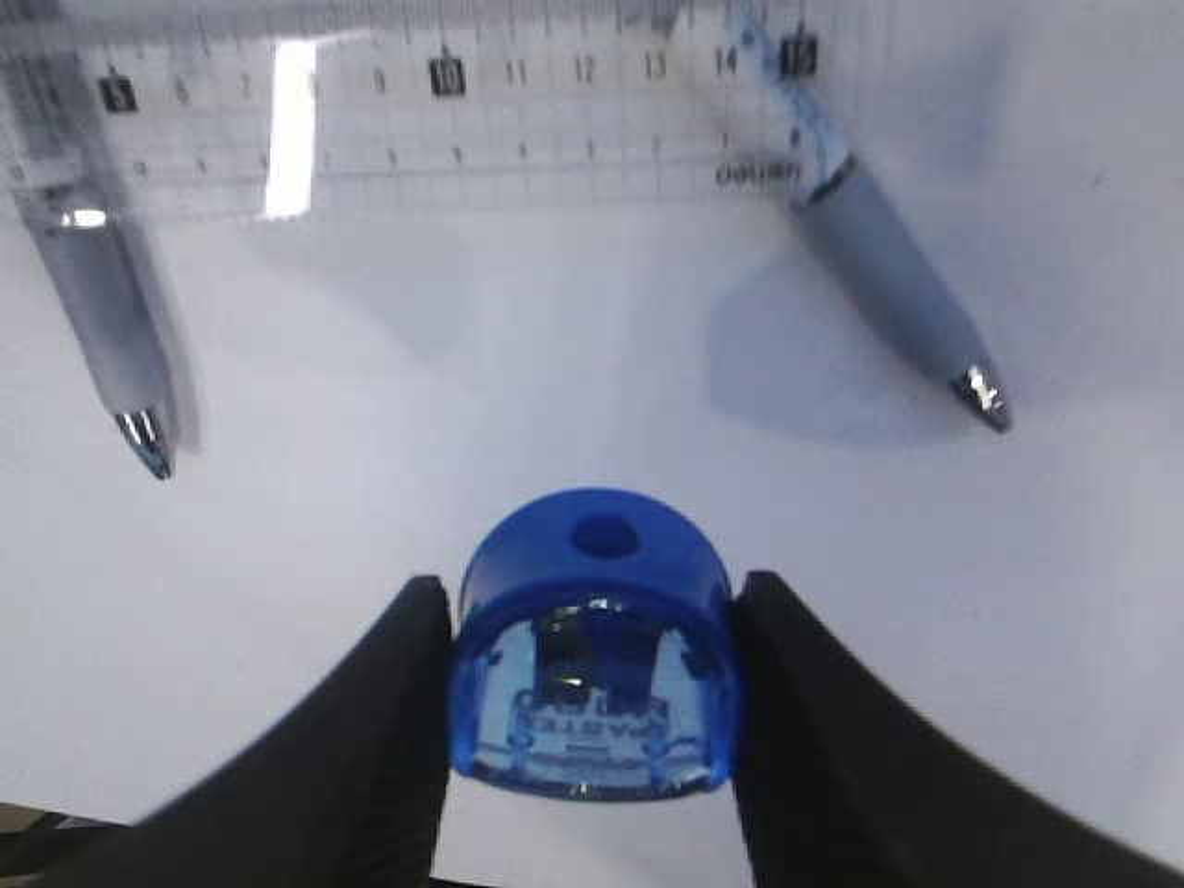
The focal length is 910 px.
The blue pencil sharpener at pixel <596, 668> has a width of 0.032 m.
